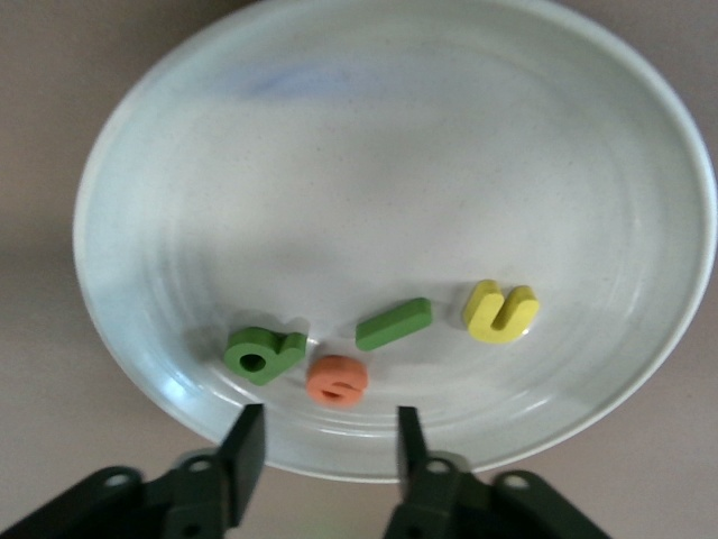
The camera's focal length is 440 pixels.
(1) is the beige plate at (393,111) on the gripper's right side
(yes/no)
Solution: yes
